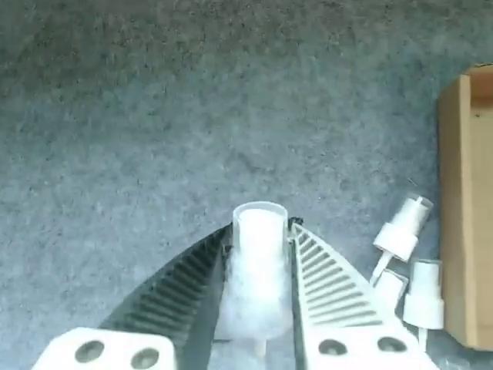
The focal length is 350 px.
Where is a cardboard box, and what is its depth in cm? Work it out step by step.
Pixel: (466, 103)
Edge pixels: (465, 72), (465, 345)
Size in pixels = 345 - 72 = 273 px
Physical size ~ 14.8 cm
Distance = focal length * physical size / size in pixels = 350 * 14.8 / 273 = 19.0 cm
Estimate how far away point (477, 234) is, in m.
0.222
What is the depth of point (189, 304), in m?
0.094
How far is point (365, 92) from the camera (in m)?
0.240
